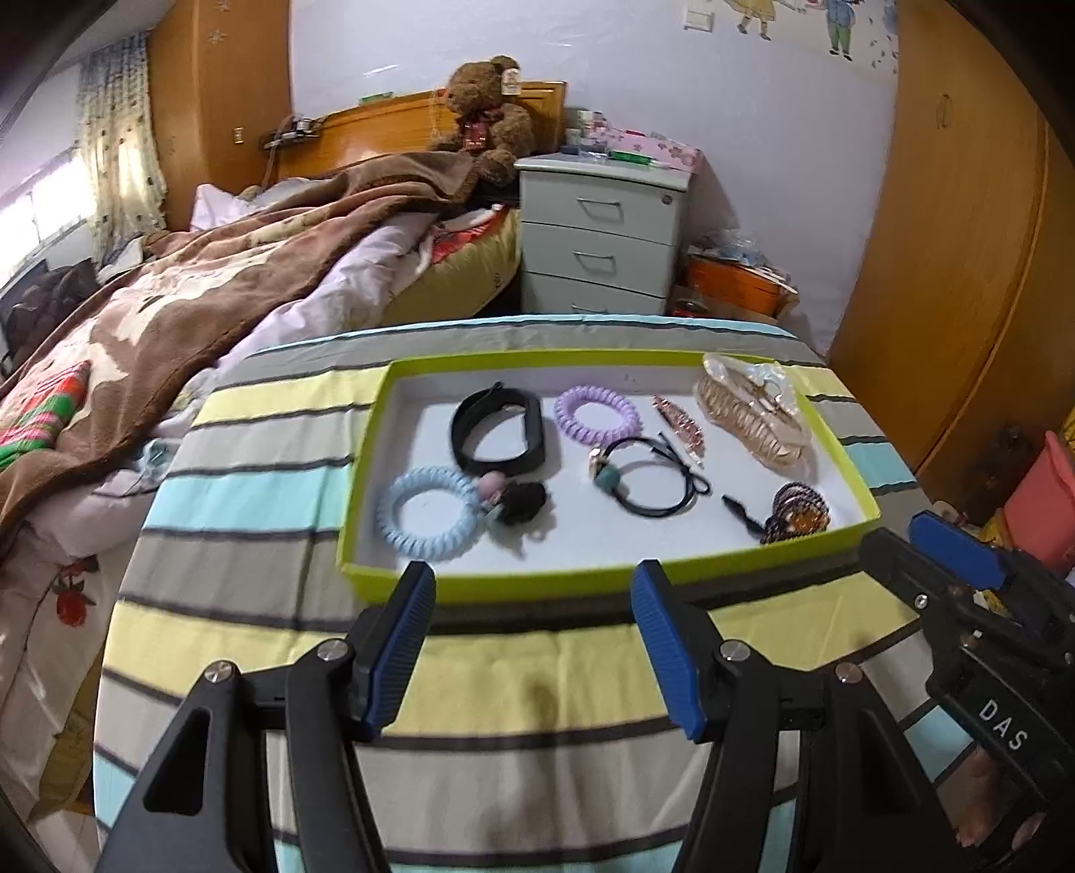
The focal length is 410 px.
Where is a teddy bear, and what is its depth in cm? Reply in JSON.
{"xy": [494, 128], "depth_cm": 82.2}
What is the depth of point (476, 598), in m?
0.169
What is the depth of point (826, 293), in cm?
107.0
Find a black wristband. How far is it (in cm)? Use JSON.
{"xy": [494, 398], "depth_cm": 25.3}
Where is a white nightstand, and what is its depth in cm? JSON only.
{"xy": [598, 222], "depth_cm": 84.4}
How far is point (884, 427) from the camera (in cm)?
70.8
